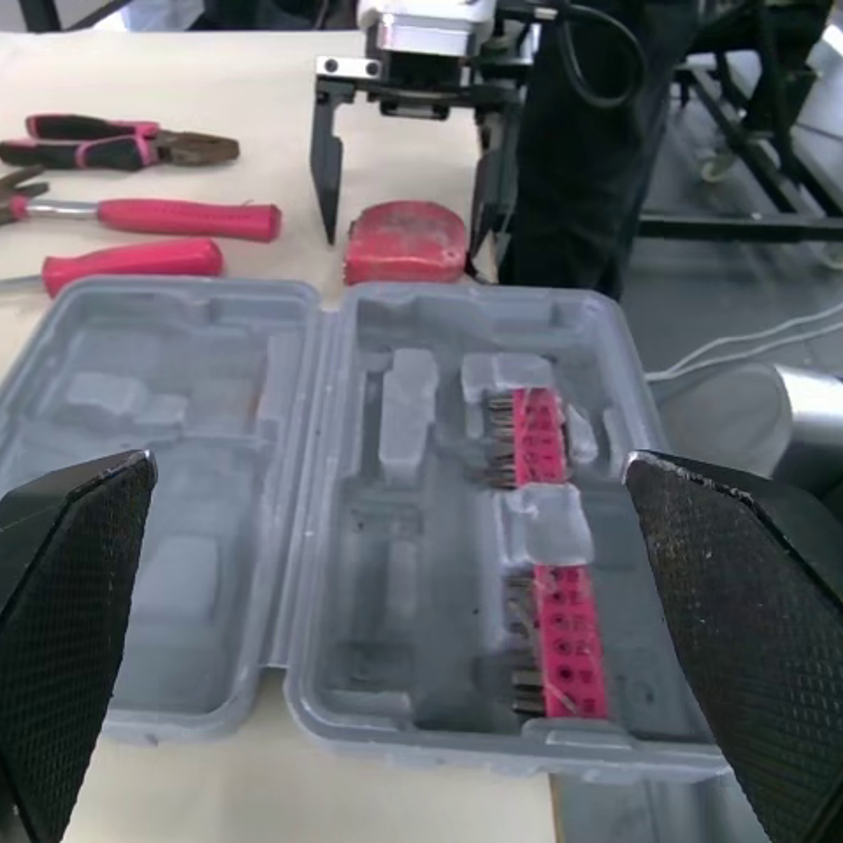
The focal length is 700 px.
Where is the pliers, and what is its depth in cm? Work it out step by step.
Location: (67, 141)
Edges: (13, 140), (238, 147)
Apparent size = sqrt((238 - 13)^2 + (147 - 140)^2) = 225 px
Physical size ≈ 14.8 cm
Depth = focal length * physical size / apparent size = 700 * 14.8 / 225 = 46.0 cm
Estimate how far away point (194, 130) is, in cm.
47.2
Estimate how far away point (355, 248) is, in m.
0.337
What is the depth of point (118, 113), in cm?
49.6
